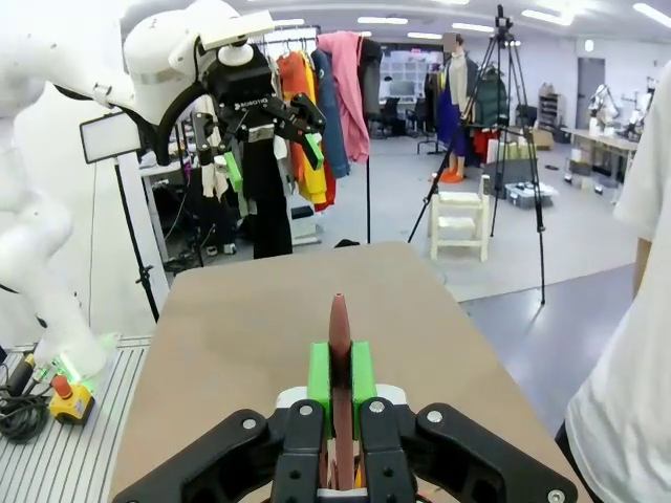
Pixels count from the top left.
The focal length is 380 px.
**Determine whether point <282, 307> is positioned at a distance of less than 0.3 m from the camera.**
no

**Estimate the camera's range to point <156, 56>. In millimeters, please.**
403

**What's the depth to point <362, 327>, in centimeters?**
68

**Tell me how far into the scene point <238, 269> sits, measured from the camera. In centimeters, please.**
90

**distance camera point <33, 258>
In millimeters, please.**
600

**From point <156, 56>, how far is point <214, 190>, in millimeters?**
1520

